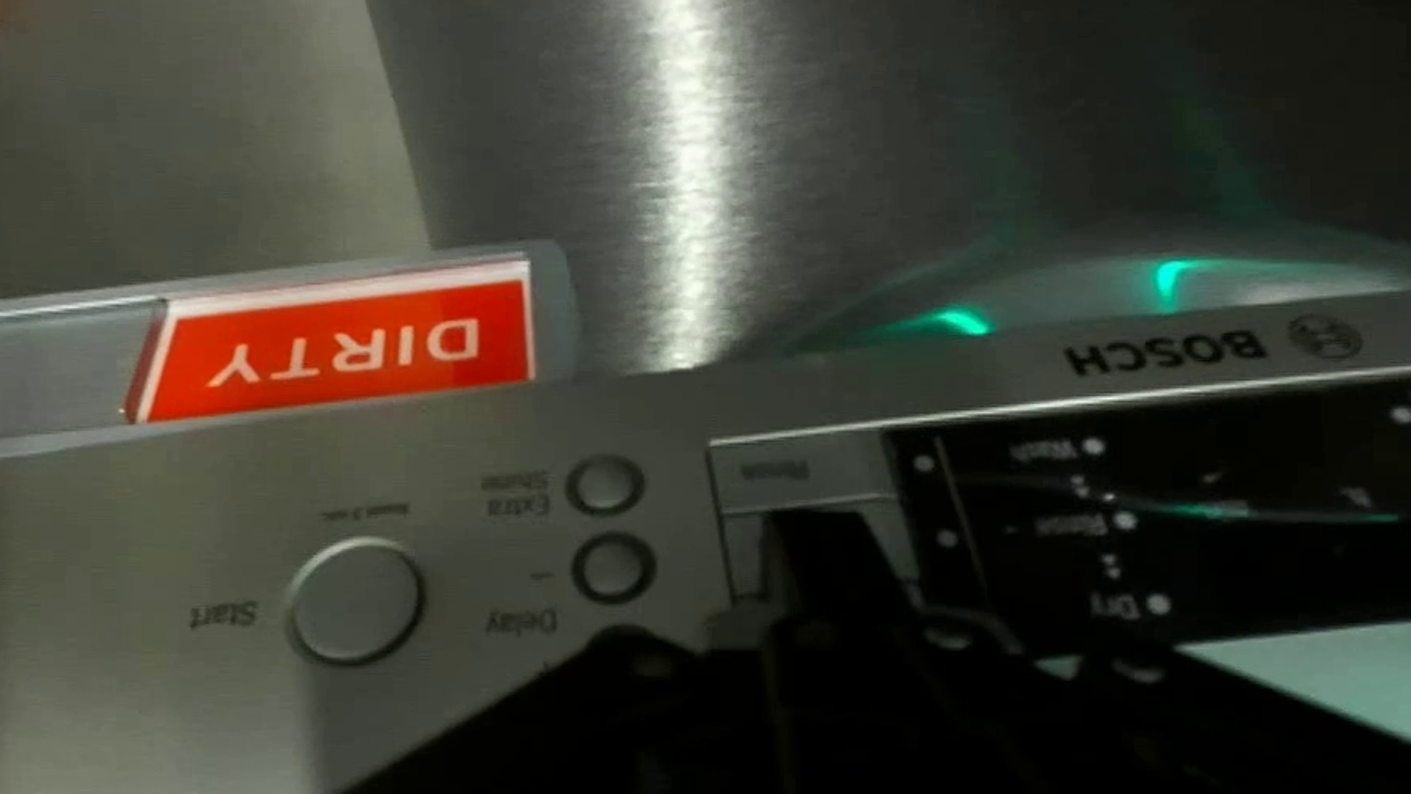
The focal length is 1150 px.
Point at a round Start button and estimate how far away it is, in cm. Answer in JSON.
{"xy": [354, 601], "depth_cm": 18.4}
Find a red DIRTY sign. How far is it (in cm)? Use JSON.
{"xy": [335, 346], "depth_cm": 23.7}
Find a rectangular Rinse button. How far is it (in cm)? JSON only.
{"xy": [800, 472], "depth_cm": 19.3}
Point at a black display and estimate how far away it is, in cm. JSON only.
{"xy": [1254, 494], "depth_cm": 18.6}
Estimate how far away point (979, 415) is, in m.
0.198
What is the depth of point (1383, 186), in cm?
26.6
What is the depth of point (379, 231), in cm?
27.7
